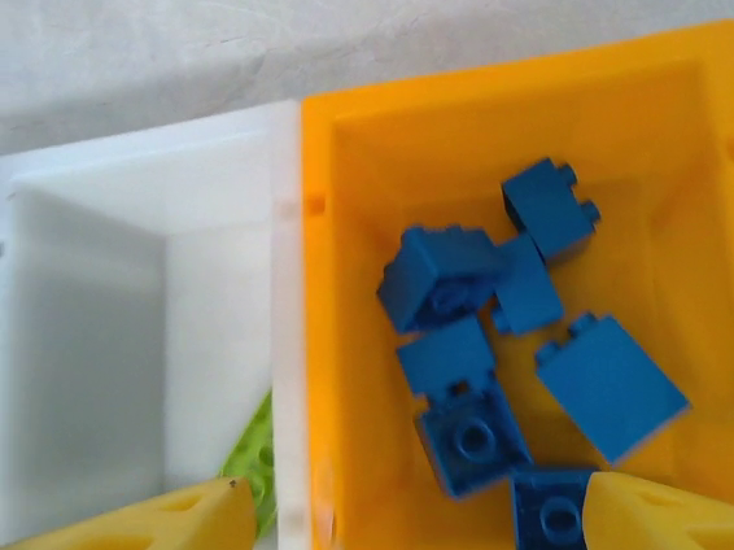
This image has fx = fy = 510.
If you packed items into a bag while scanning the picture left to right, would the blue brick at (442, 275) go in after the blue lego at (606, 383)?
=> no
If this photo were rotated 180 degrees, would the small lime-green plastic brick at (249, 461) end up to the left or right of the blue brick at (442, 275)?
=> right
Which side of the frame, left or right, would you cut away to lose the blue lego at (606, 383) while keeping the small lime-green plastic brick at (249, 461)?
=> right
